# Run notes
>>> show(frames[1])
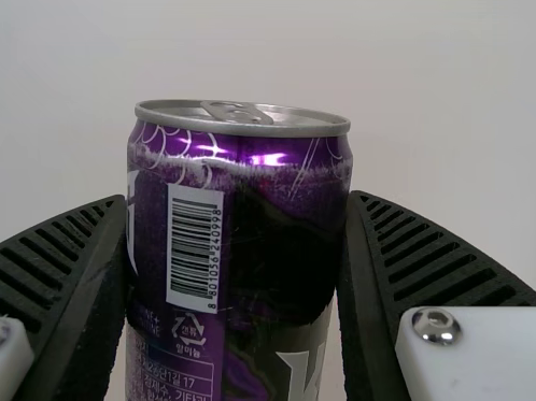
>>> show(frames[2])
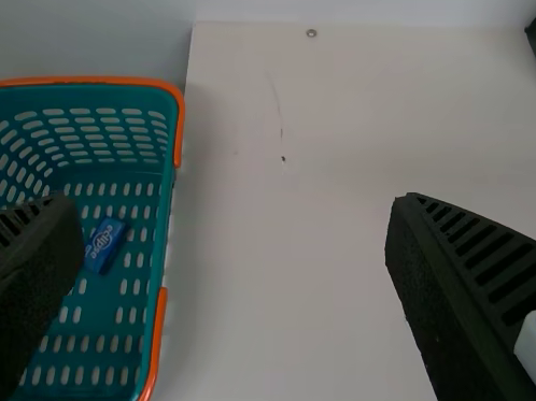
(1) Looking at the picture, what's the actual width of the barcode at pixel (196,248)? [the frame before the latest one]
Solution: roughly 1.2 cm
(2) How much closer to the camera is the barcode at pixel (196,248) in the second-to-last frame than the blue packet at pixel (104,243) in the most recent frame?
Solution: 48.7 cm
